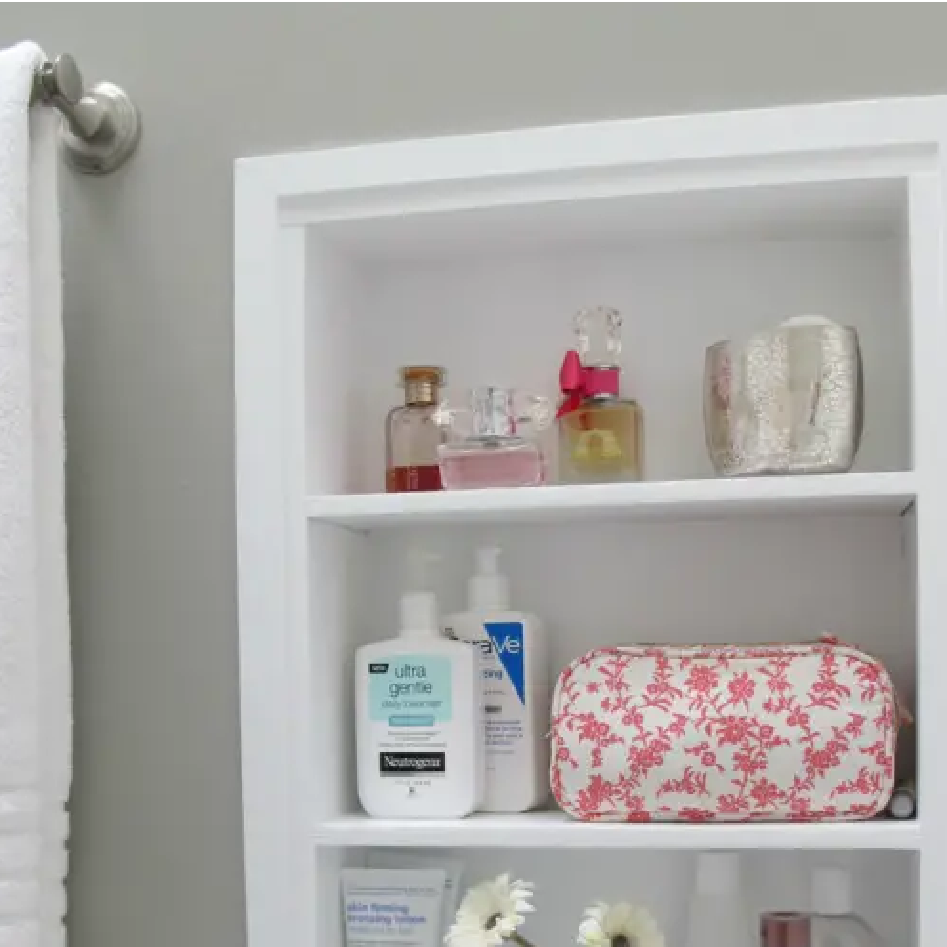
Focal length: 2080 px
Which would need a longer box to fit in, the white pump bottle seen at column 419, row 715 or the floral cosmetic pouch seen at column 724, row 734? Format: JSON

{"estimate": "floral cosmetic pouch"}

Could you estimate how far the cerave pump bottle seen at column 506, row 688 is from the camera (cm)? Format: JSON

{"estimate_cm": 147}

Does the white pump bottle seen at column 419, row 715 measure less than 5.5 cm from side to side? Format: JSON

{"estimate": false}

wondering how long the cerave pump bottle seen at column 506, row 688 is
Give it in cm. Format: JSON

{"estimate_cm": 19}

